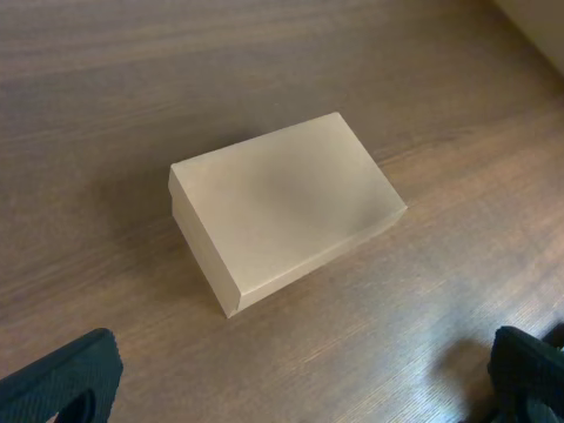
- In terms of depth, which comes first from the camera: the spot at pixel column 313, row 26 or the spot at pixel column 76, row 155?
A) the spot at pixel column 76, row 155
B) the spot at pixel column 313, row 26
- A
